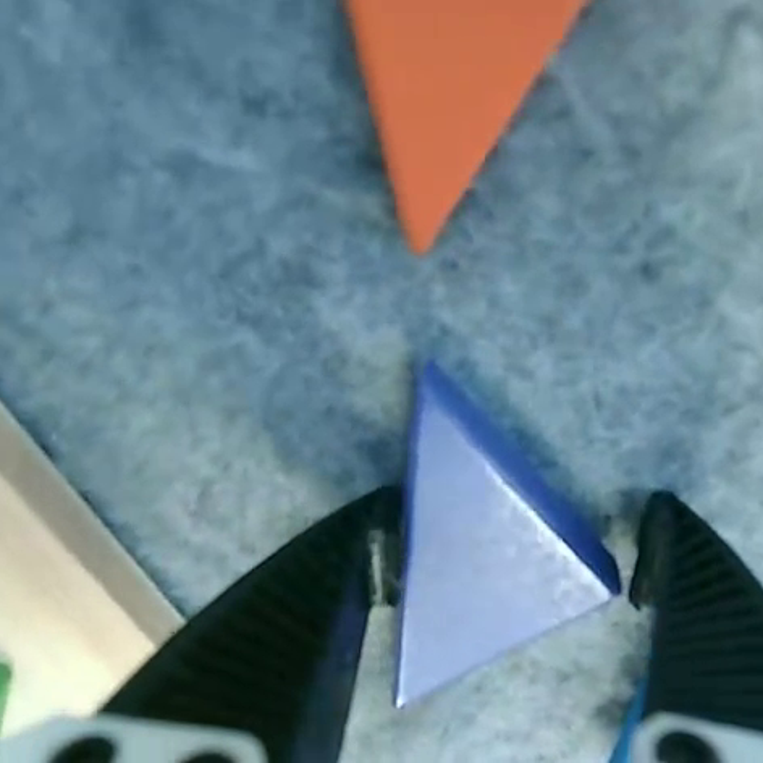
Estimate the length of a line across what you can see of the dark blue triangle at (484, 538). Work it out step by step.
True size ≈ 3.2 cm
Endpoints: (405, 534), (602, 545)
Size in pixels = sqrt((602 - 405)^2 + (545 - 534)^2) = 197 px
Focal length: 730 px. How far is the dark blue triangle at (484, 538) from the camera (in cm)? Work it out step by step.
Depth = focal length * true size / size in pixels = 730 * 3.2 / 197 = 11.9 cm
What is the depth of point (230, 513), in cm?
12.1
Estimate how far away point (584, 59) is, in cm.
8.9
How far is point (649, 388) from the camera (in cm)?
10.7
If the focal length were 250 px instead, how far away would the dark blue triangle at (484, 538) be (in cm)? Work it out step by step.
Depth = focal length * true size / size in pixels = 250 * 3.2 / 197 = 4.1 cm
